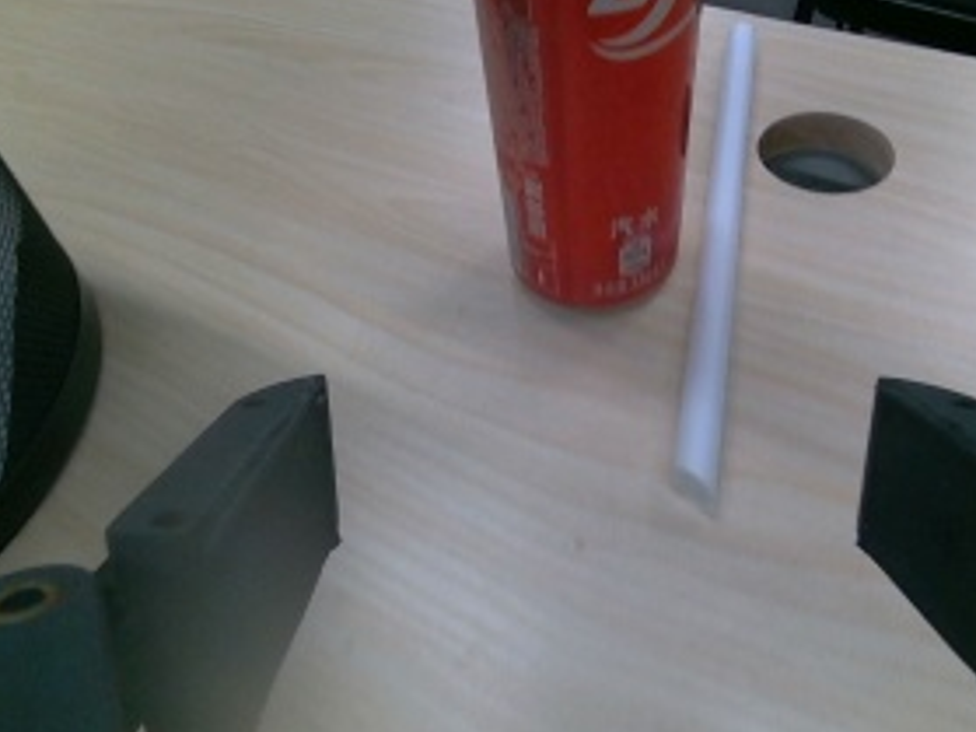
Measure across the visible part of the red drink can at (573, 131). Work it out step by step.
True span ≈ 5.3 cm
Endpoints: (494, 131), (687, 131)
Apparent span = 687 − 494 = 193 px
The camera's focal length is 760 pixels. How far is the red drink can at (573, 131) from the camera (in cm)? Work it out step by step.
Distance = focal length × true span ÷ apparent span = 760 × 5.3 ÷ 193 = 20.9 cm
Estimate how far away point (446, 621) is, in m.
0.192
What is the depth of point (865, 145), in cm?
29.7
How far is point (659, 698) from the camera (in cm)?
17.7
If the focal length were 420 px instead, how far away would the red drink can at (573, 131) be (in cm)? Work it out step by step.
Distance = focal length × true span ÷ apparent span = 420 × 5.3 ÷ 193 = 11.5 cm
